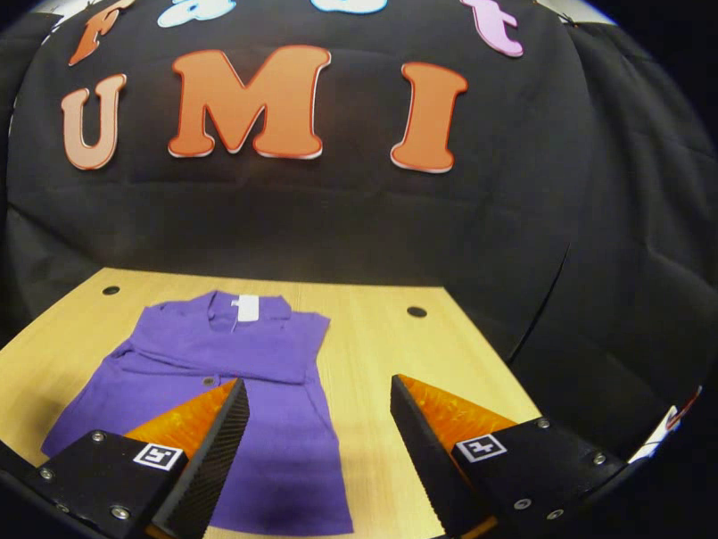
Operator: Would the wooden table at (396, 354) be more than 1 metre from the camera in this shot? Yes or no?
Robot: no
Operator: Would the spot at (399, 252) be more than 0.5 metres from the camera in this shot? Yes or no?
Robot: yes
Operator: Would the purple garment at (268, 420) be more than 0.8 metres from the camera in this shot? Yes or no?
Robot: no
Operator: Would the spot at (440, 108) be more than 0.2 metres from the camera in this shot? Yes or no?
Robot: yes
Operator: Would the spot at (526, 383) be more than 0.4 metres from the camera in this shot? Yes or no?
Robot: yes
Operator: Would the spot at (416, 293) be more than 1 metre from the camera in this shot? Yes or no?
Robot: no
